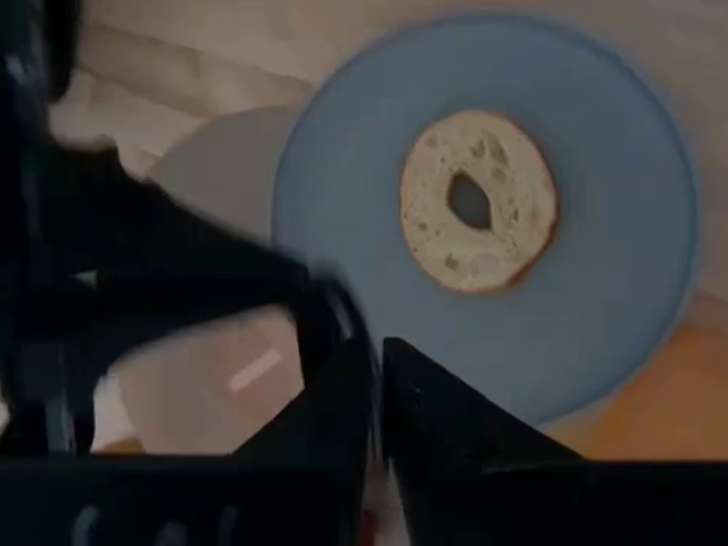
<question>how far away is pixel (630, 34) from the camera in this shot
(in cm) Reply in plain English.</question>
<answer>Relative to the camera, pixel (630, 34) sits at a depth of 27.4 cm.</answer>
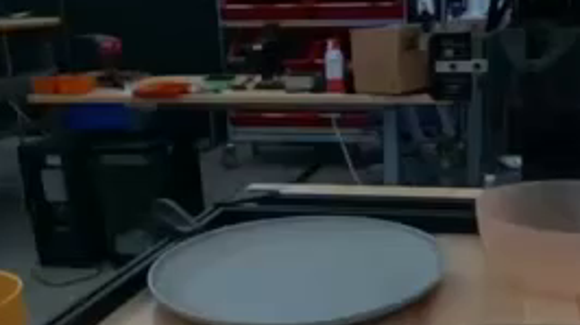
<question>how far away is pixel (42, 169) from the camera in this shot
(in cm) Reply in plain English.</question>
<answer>Relative to the camera, pixel (42, 169) sits at a depth of 339.0 cm.</answer>
